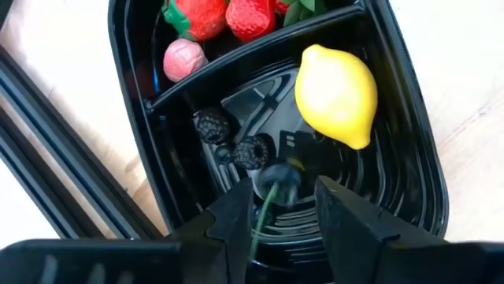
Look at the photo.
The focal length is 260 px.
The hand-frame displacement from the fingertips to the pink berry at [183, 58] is 6 centimeters left, 5 centimeters up and 9 centimeters forward.
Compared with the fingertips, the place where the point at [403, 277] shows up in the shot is lower.
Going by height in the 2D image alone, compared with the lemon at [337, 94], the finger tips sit lower.
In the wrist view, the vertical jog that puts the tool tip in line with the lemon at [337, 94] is 3 centimeters up.
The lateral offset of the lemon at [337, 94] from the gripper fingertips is 3 centimeters right.
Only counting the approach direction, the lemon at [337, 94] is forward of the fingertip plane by 4 centimeters.
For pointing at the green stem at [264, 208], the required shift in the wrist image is down.
